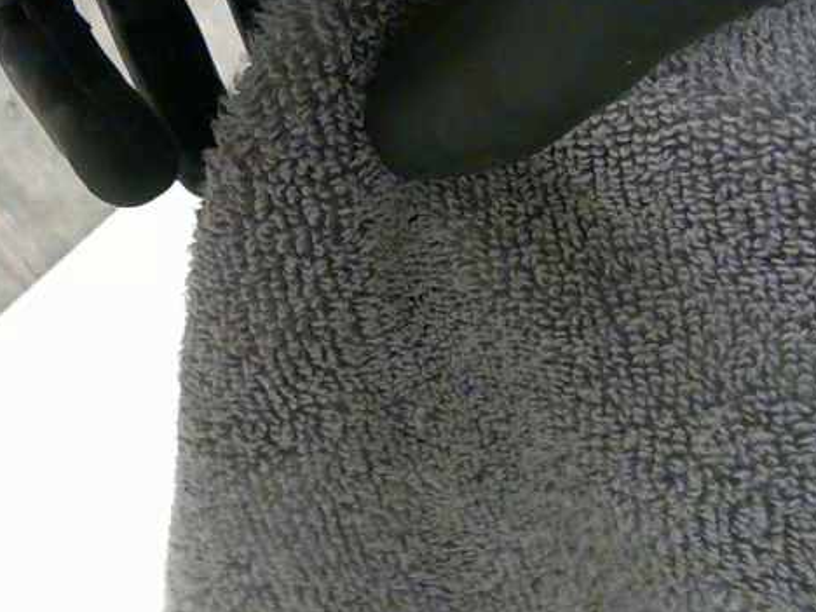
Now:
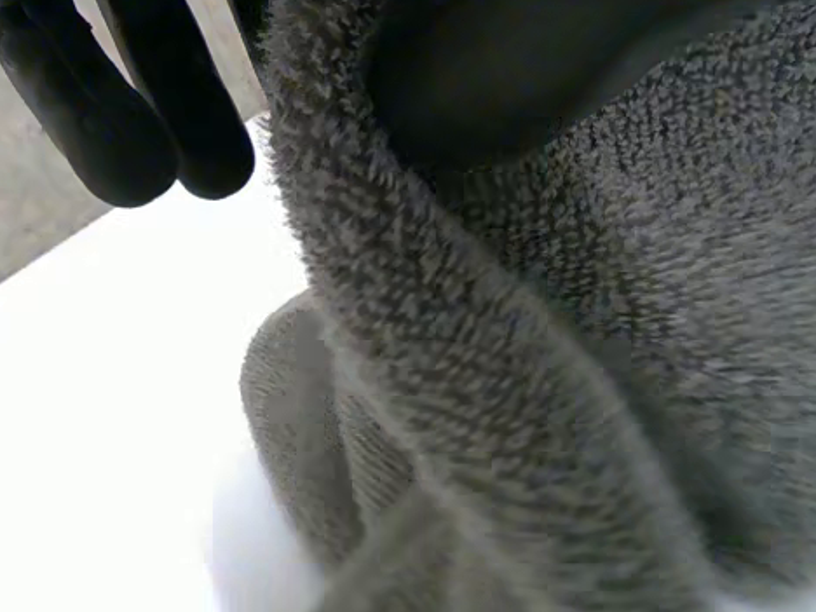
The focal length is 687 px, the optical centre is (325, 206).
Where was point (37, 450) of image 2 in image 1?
out of view
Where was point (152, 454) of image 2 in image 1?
out of view
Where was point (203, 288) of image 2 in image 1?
out of view
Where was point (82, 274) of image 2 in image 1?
out of view
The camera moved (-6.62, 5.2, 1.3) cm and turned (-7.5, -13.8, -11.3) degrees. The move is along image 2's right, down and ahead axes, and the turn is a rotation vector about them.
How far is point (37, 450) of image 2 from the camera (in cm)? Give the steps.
Same point in image 1: out of view, so can't triangulate
Estimated depth: about 39.3 cm
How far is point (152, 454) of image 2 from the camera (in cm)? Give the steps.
Same point in image 1: out of view, so can't triangulate
Estimated depth: about 34.5 cm
